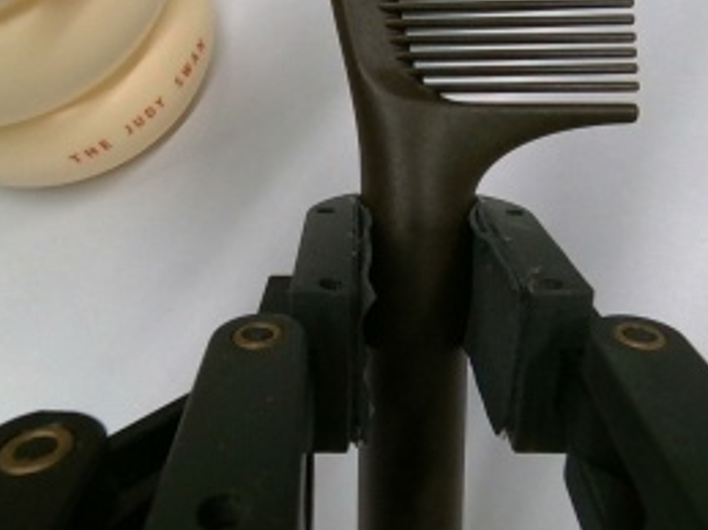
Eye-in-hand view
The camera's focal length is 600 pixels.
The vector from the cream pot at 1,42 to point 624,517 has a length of 15.0 centimetres.
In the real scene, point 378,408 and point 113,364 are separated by 10.1 centimetres, point to point.
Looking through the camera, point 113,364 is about 16.8 centimetres away.
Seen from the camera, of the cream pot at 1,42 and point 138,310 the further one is point 138,310.
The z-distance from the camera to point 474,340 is 9.3 centimetres.
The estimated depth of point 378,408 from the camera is 9.6 centimetres.
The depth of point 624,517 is 6.5 centimetres.
